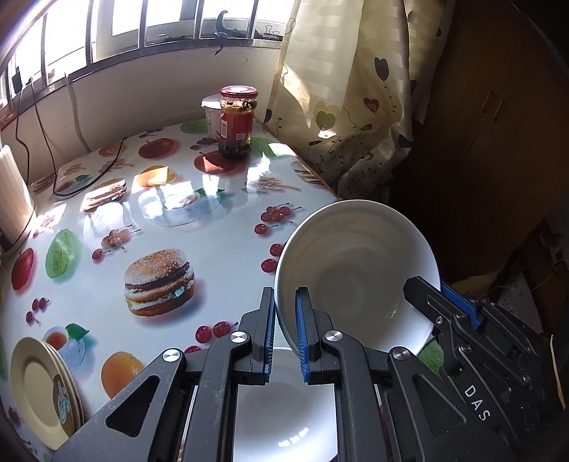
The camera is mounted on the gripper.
In the depth comparison of the red-lidded jar at (x=237, y=123) and the table at (x=107, y=284), the closer one is the table.
Looking through the camera, pixel (x=127, y=134) is about 41.2 cm away.
The range from the camera to the patterned curtain at (x=356, y=89) is 46.9 cm.
